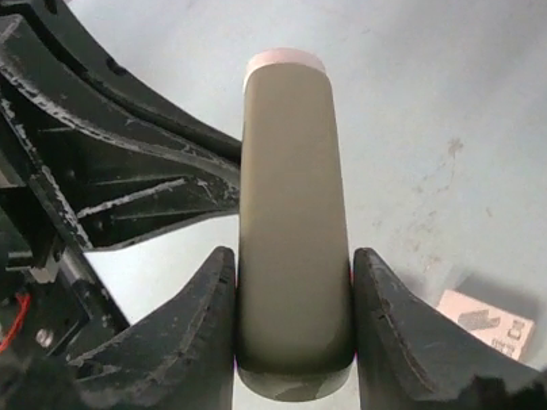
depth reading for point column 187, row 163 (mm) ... 229
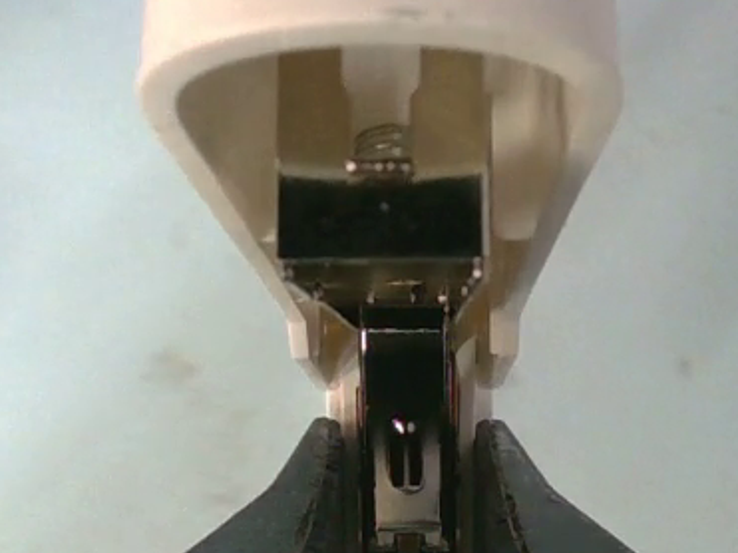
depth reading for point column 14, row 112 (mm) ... 474
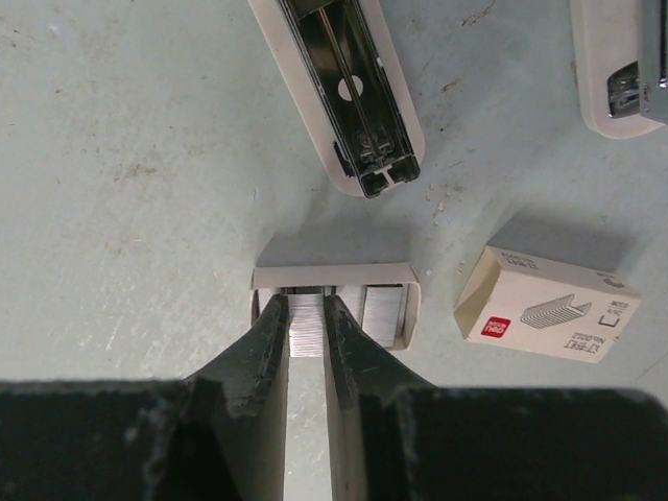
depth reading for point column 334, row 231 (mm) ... 151
